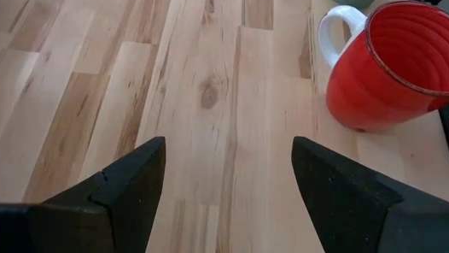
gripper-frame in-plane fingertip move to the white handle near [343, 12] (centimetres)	10.8 right; 4.7 up
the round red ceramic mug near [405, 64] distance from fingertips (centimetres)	23.7
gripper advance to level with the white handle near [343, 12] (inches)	6.2
